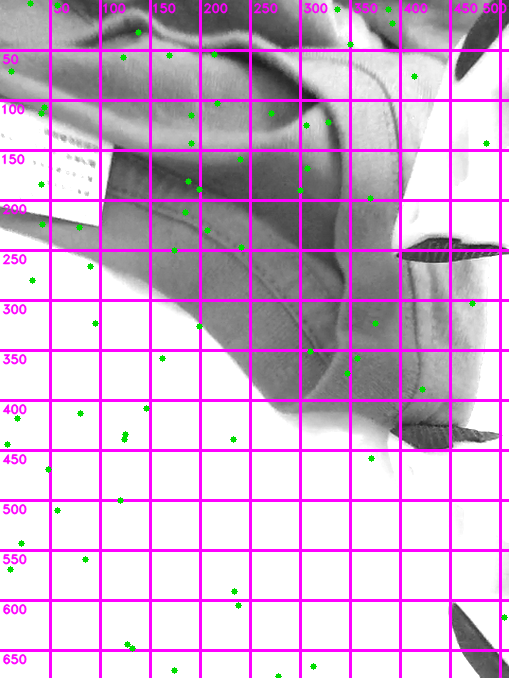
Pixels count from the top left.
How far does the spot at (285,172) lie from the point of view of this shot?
3.5 inches

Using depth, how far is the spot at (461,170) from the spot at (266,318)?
1.9 inches

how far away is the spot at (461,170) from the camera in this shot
2.9 inches

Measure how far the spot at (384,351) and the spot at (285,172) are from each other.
1.7 inches

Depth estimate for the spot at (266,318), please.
3.7 inches

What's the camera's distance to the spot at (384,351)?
3.5 inches

